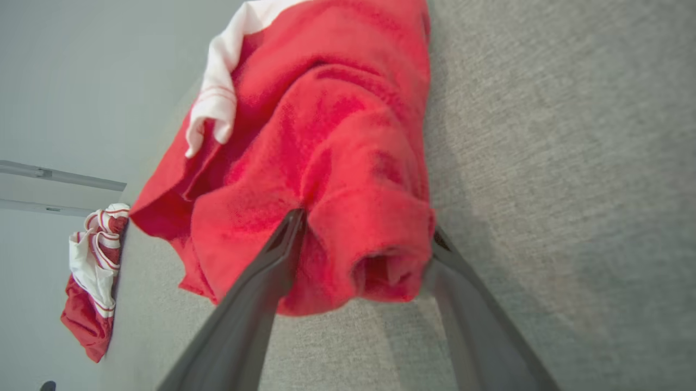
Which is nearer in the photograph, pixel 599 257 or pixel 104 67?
pixel 599 257

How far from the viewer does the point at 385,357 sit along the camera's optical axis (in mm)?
109

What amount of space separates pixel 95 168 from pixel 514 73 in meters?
1.078

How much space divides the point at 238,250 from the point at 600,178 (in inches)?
5.18

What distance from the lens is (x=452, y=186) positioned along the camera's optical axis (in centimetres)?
10.0

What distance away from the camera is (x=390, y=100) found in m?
0.100

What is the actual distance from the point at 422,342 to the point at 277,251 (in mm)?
66

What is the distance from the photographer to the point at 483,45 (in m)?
0.101

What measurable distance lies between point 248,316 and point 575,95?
0.372 ft

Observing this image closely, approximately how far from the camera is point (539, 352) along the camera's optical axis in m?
0.080

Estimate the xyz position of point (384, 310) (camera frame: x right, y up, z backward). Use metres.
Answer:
(0.015, -0.048, -0.111)

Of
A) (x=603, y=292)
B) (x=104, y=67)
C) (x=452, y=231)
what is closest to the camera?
(x=603, y=292)

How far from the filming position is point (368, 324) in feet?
0.376

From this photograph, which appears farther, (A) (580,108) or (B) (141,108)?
(B) (141,108)

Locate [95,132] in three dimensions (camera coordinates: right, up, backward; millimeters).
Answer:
(-651, 161, -671)

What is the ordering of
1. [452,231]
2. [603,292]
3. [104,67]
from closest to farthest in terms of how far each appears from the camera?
1. [603,292]
2. [452,231]
3. [104,67]

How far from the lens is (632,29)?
0.246ft

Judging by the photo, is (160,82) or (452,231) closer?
(452,231)

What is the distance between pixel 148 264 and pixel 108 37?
48.3 cm

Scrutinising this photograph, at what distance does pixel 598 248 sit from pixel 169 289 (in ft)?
0.974

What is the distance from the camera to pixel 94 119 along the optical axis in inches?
24.99

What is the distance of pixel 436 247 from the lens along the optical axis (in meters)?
0.083

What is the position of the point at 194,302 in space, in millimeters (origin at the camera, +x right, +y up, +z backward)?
(-119, -84, -206)
